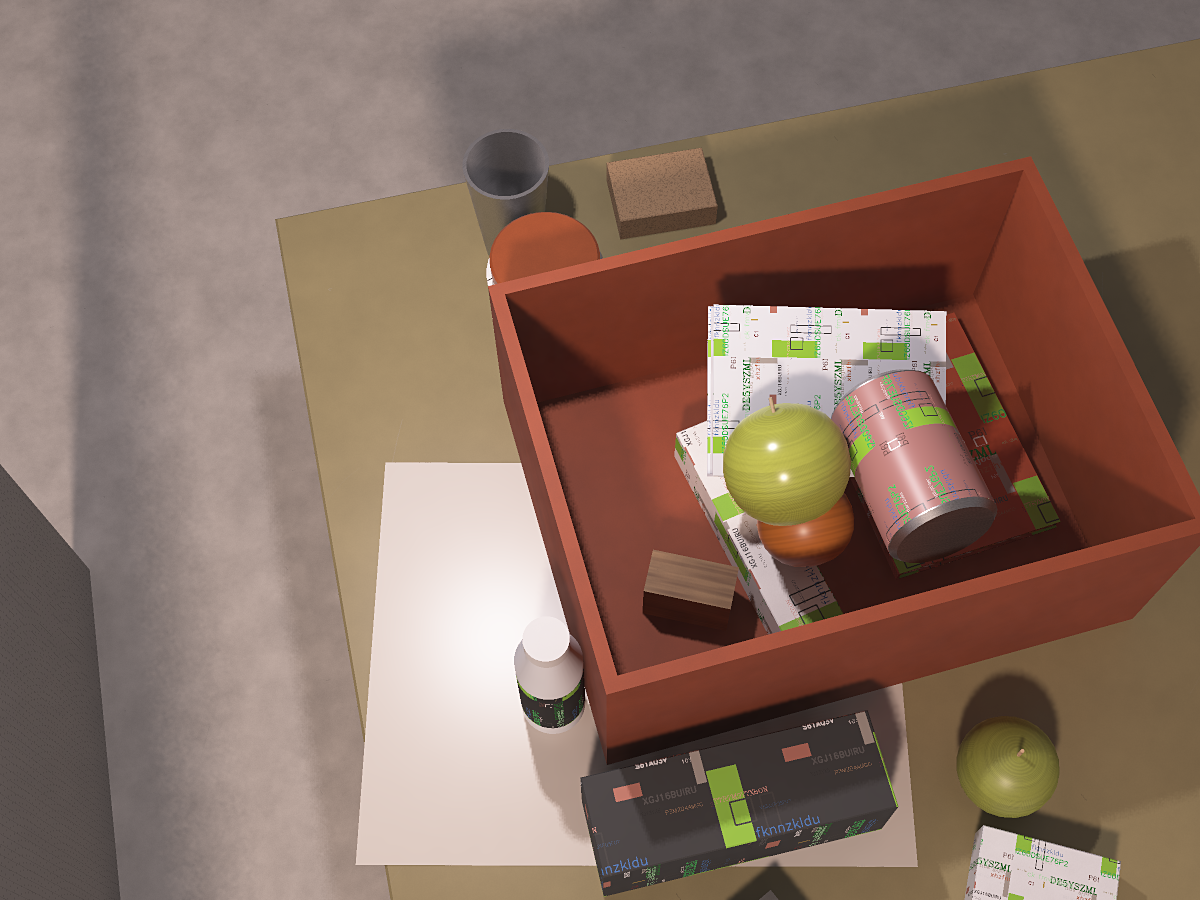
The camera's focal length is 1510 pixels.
(1) Estimate how far the cup @ column 505, row 175 lies from the bottle @ column 550, row 676 in the physical scene. No need to be exact. Tell me briefly.
Solution: Straight line: 0.4 m.
(2) Estimate how far the box @ column 661, row 193 lies from the block @ column 689, row 590 in the physical scene. No need to be exact. Tell me briefly.
Solution: Straight line: 0.4 m.
(3) Estimate how far the surface at column 224, row 887 lies from the surface at column 523, row 441 in the physical scene. No need to be exact. Tell me briefly.
Solution: Straight line: 0.8 m.
(4) Estimate how far the surface at column 170, row 647 lies from the surface at column 242, row 300 in the physical scene. No need to be exact. Tell me briefly.
Solution: Straight line: 0.5 m.
(5) Estimate how far the surface at column 257, row 138 lies from the surface at column 1138, row 78 in the physical scene. No need to be exact. Tell me briefly.
Solution: Straight line: 1.2 m.
(6) What distance separates the block @ column 689, row 590 from the camera? No need to be exact. Tell me briefly.
Solution: It's roughly 1.1 m from the lens.
(7) Looking at this photo, is the surface at column 224, row 887 or the cup @ column 505, row 175 farther from where the picture was taken? Tell me briefly.
Solution: It's the surface at column 224, row 887.
